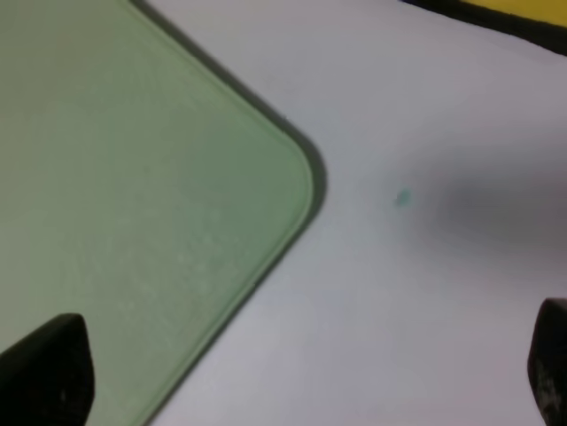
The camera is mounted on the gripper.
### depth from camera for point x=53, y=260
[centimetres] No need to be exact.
34 centimetres.

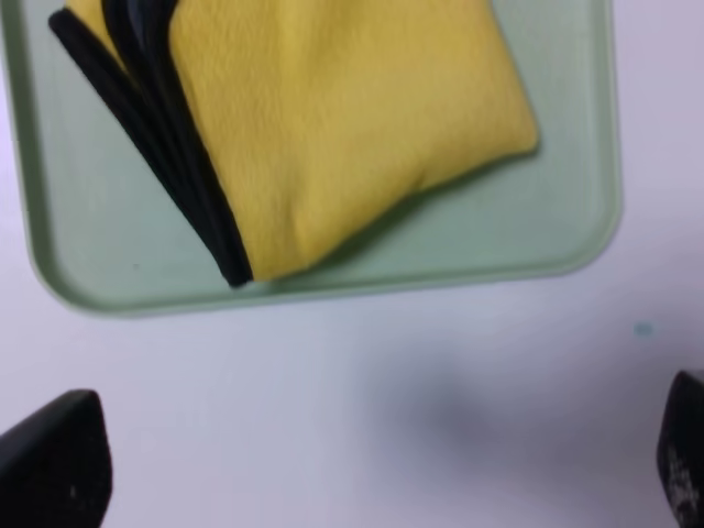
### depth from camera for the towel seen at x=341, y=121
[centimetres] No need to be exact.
27 centimetres.

